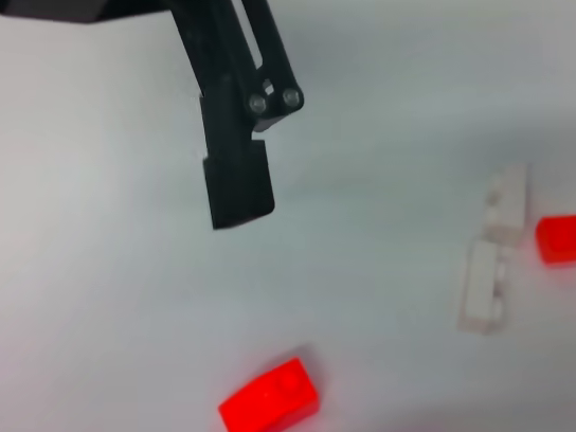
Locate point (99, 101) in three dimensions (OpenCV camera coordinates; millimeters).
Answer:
(-87, -53, 301)

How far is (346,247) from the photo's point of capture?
0.255 m

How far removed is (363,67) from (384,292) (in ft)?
0.384

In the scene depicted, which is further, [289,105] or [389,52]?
[389,52]

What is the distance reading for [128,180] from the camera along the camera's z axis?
27.7 cm

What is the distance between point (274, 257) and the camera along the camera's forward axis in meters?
0.254

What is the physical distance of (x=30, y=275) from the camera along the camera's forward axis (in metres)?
0.256

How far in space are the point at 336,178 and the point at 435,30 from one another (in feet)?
0.330

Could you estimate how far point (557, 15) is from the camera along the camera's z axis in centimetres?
31.6

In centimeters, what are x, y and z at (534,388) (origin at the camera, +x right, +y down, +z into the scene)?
(8.6, 6.0, 22.3)

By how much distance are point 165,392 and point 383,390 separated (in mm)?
77

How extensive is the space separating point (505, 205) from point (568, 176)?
3.8 centimetres

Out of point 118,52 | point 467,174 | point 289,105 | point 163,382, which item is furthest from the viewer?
point 118,52

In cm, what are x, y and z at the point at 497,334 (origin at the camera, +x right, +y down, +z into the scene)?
(7.7, 4.3, 23.4)

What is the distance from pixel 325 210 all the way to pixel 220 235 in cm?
4.4

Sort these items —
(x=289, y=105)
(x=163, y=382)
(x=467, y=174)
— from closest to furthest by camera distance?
(x=289, y=105) < (x=163, y=382) < (x=467, y=174)

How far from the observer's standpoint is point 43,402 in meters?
0.229

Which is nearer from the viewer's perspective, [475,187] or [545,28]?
[475,187]

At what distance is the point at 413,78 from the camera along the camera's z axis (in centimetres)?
29.9

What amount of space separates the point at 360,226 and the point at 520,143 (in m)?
0.082

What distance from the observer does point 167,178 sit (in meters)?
0.277

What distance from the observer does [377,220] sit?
0.854 ft

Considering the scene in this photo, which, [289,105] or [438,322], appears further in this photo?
[438,322]
